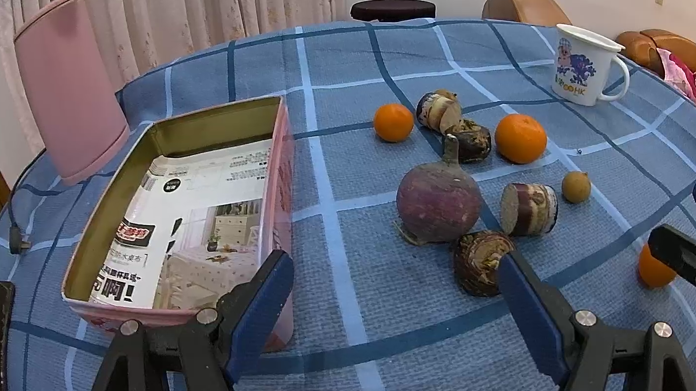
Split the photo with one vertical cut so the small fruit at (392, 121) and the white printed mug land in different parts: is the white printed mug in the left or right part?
right
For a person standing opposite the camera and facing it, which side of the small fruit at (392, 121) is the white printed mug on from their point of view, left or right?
left
